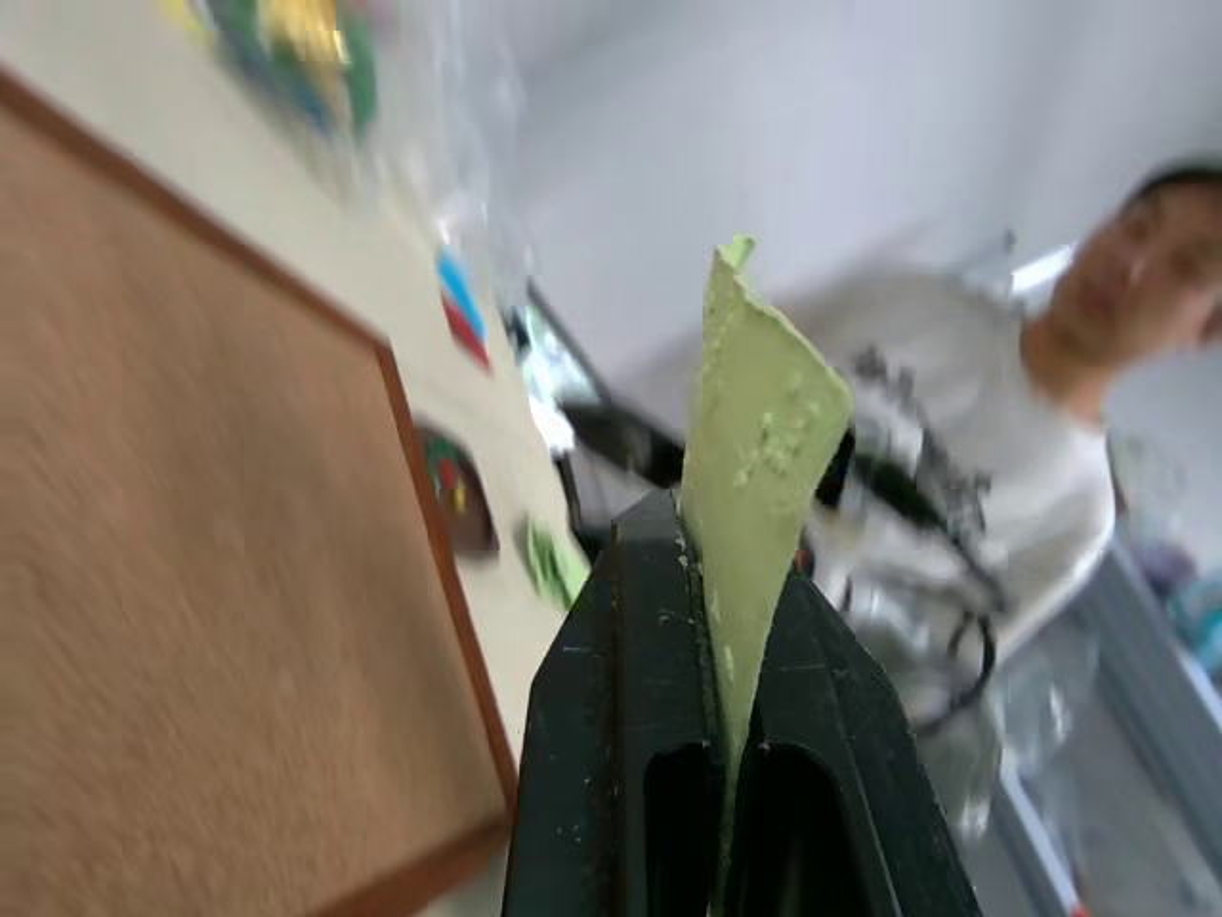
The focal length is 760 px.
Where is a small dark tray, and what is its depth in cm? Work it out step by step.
Position in the image: (459, 493)
Opposite edges: (440, 431), (480, 559)
Size in the image = √((480 - 440)² + (559 - 431)²) = 134 px
Real size ≈ 8.8 cm
Depth = focal length · real size / size in the image = 760 · 8.8 / 134 = 49.9 cm
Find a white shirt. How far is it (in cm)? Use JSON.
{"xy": [991, 516], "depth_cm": 90.9}
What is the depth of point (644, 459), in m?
0.313
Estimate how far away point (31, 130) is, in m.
0.242
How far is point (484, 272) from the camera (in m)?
0.701
